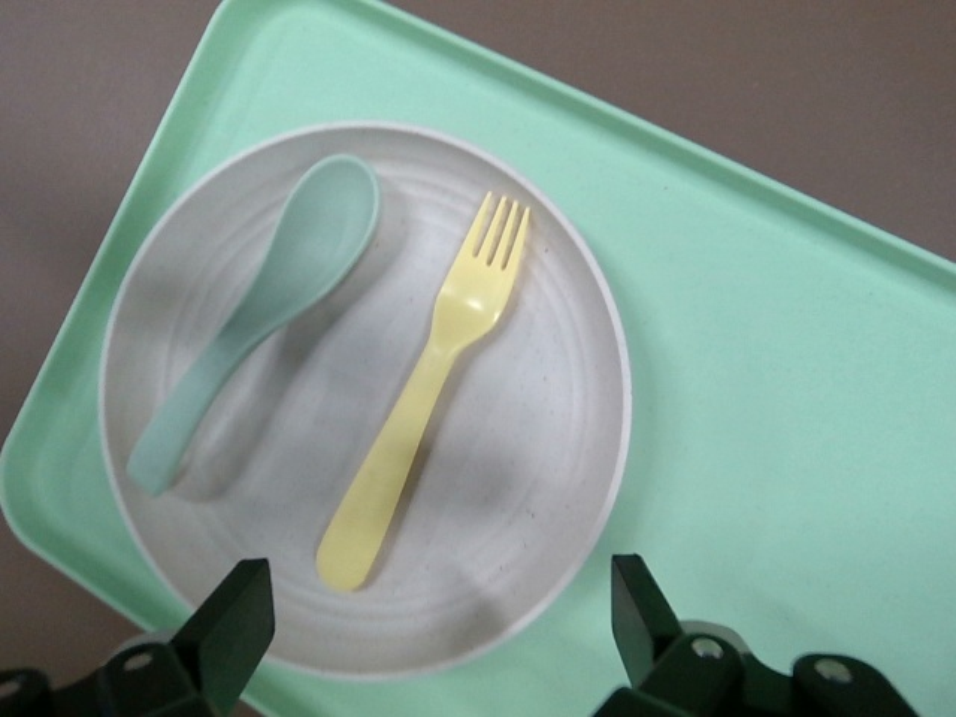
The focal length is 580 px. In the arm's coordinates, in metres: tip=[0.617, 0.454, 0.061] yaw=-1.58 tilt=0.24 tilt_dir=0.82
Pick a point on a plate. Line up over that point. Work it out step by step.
Plate: at (523, 525)
Spot straight below the gripper: (478, 525)
Error right in the image ≈ 0.017 m
Error up in the image ≈ 0.001 m
Image right, in the arm's axes = (cos(yaw), sin(yaw)) = (cos(-1.58), sin(-1.58)) = (-0.009, -1.000)
Image up, in the arm's axes = (-sin(yaw), cos(yaw)) = (1.000, -0.009)
Move = error right × image right + error up × image up = 0.017 × (-0.009, -1.000) + 0.001 × (1.000, -0.009) = (0.001, -0.017) m
Goal = tip + move = (0.617, 0.454) + (0.001, -0.017) = (0.618, 0.437) m
Length of the move = √(0.001² + (-0.017)²) = 0.017 m
Lined up to begin with (within 0.02 m)? 0.017 < 0.02, so yes
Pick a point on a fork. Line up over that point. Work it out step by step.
Fork: at (426, 390)
Spot straight below the gripper: (478, 525)
Error right in the image ≈ -0.016 m
Error up in the image ≈ 0.052 m
Image right, in the arm's axes = (cos(yaw), sin(yaw)) = (cos(-1.58), sin(-1.58)) = (-0.009, -1.000)
Image up, in the arm's axes = (-sin(yaw), cos(yaw)) = (1.000, -0.009)
Move = error right × image right + error up × image up = -0.016 × (-0.009, -1.000) + 0.052 × (1.000, -0.009) = (0.052, 0.016) m
Goal = tip + move = (0.617, 0.454) + (0.052, 0.016) = (0.669, 0.470) m
Length of the move = √(0.052² + 0.016²) = 0.054 m
Lined up to begin with (within 0.02 m)? 0.054 ≥ 0.02, so no
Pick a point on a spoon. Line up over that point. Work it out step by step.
Spoon: at (253, 320)
Spot straight below the gripper: (478, 525)
Error right in the image ≈ -0.079 m
Error up in the image ≈ 0.078 m
Image right, in the arm's axes = (cos(yaw), sin(yaw)) = (cos(-1.58), sin(-1.58)) = (-0.009, -1.000)
Image up, in the arm's axes = (-sin(yaw), cos(yaw)) = (1.000, -0.009)
Move = error right × image right + error up × image up = -0.079 × (-0.009, -1.000) + 0.078 × (1.000, -0.009) = (0.079, 0.078) m
Goal = tip + move = (0.617, 0.454) + (0.079, 0.078) = (0.696, 0.532) m
Length of the move = √(0.079² + 0.078²) = 0.111 m
Lined up to begin with (within 0.02 m)? 0.111 ≥ 0.02, so no
